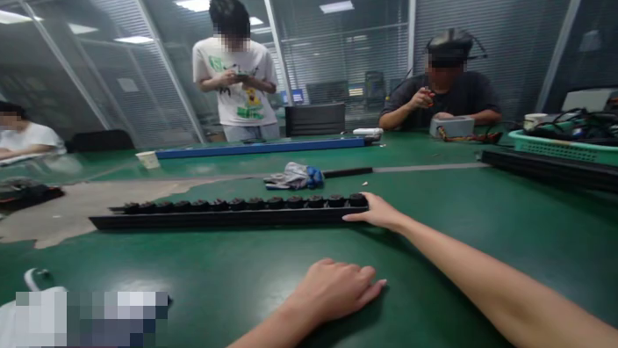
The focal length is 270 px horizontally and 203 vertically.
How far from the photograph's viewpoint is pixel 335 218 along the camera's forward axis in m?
0.528

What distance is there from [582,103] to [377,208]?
1.184 meters

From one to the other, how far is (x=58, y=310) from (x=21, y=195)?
0.867 m

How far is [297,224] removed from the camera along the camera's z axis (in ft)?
1.776

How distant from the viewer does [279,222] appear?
554mm

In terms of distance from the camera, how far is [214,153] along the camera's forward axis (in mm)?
1336

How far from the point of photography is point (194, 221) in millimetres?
600

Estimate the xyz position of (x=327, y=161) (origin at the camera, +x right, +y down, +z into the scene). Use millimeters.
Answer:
(73, -58, 1066)

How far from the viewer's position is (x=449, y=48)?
4.424 feet

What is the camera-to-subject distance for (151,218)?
24.68 inches

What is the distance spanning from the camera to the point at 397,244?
1.406 ft

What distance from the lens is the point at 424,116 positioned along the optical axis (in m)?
1.592

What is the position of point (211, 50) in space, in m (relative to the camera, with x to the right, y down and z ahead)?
(-0.565, -0.935, 1.906)

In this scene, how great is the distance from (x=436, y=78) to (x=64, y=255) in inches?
68.35

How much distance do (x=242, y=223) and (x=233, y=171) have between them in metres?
0.562

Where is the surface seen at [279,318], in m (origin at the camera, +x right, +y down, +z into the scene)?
(-0.031, 0.188, 0.241)
